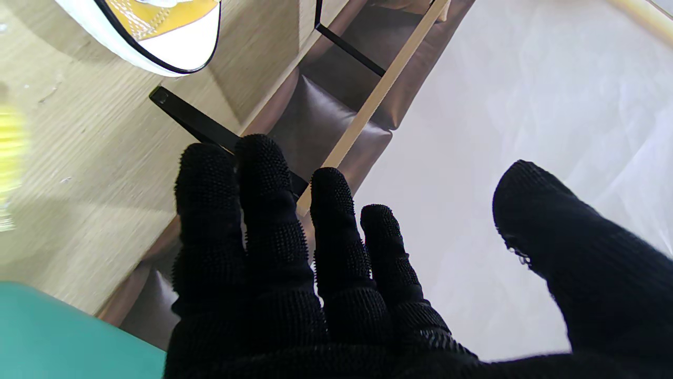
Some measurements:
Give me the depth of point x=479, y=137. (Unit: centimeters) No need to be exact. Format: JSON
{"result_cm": 53}

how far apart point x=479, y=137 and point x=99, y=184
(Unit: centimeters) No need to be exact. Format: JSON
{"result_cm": 56}

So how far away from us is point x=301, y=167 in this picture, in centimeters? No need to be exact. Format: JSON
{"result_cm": 50}

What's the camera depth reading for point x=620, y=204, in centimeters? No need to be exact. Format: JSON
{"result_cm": 55}

